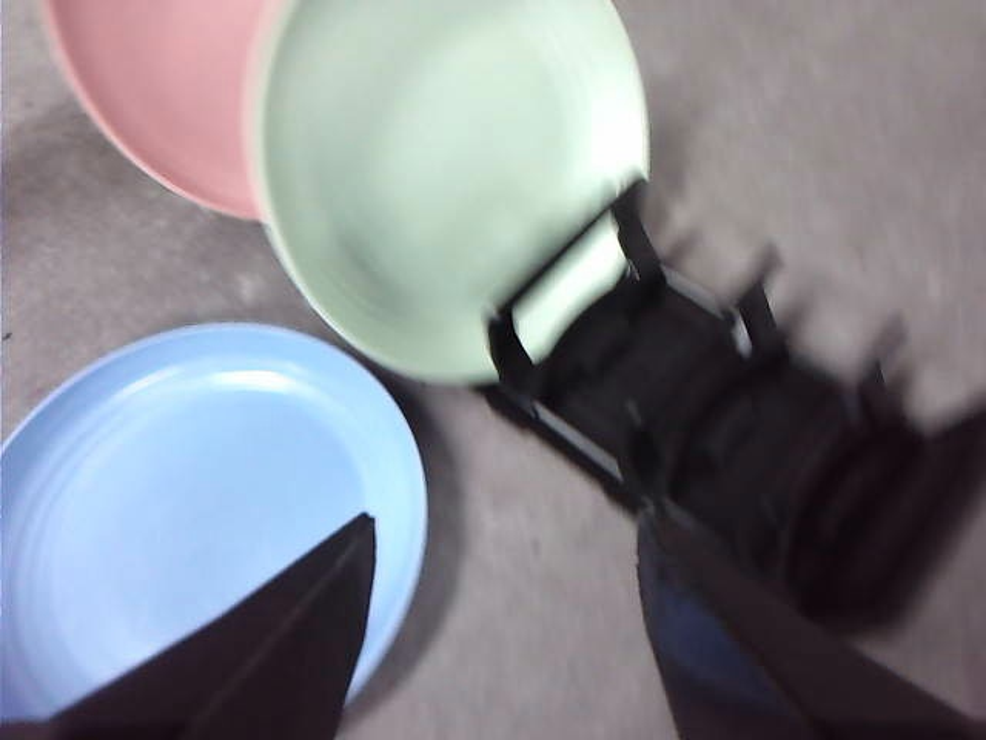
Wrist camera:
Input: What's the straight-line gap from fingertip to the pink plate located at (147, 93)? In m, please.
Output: 0.307
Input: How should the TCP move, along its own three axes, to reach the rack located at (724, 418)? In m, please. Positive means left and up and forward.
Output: [-0.101, -0.066, +0.186]
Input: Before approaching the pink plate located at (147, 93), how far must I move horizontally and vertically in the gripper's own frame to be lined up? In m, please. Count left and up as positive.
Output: [+0.168, +0.074]
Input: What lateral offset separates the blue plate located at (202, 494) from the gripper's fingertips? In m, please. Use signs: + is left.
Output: +0.138
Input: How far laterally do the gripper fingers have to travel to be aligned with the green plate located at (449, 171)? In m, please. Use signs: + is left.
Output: +0.026
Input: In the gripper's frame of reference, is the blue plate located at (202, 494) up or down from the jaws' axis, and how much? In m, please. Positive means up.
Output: -0.096
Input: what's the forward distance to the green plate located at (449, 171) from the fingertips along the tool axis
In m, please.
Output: 0.221
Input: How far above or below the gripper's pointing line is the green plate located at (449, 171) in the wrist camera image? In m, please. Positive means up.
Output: +0.041
